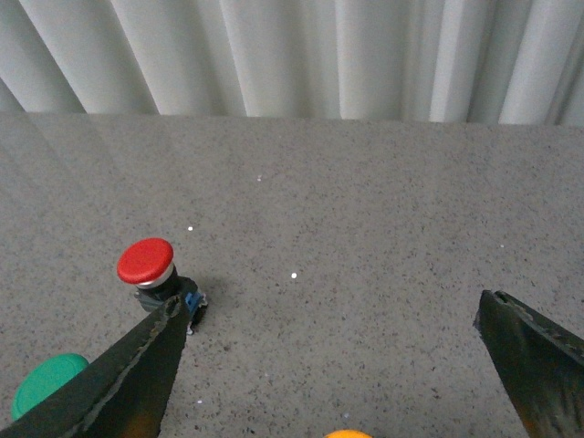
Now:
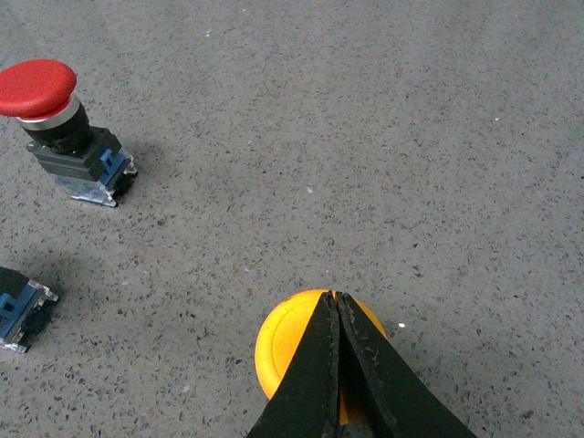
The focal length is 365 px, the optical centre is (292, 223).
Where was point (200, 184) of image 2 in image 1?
[256, 314]
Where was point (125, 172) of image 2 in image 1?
[199, 305]
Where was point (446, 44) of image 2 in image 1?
[455, 176]
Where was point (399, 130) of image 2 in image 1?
[416, 261]
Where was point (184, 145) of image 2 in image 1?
[243, 279]
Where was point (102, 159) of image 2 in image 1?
[186, 301]
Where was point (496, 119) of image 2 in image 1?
[502, 246]
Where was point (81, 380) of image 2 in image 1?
out of view
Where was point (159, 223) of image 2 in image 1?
[225, 348]
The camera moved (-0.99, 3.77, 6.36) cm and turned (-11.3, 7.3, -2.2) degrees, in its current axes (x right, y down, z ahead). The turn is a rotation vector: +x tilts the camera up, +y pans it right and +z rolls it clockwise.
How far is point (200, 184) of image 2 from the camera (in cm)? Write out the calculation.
Match in image 1: (256, 314)
Lens distortion: small
Without the rotation = (256, 314) rotated by (11.3, -7.3, 2.2) degrees = (208, 239)
Parallax in y = 239 - 184 = 55 px
Pixels from centre = 239 - 223 = 16 px
Depth = (focal length · move down - pixels from centre · move ahead) / parallax = (365 · 3.77 - 16 · 6.36) / 55 = (1376.05 - 101.76) / 55 = 1274.29 / 55 = 23.2 cm
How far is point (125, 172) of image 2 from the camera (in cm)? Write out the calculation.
Match in image 1: (199, 305)
Lens distortion: small
Without the rotation = (199, 305) rotated by (11.3, -7.3, 2.2) degrees = (149, 229)
Parallax in y = 229 - 172 = 57 px
Pixels from centre = 229 - 223 = 6 px
Depth = (focal length · move down - pixels from centre · move ahead) / parallax = (365 · 3.77 - 6 · 6.36) / 57 = (1376.05 - 38.16) / 57 = 1337.89 / 57 = 23.5 cm
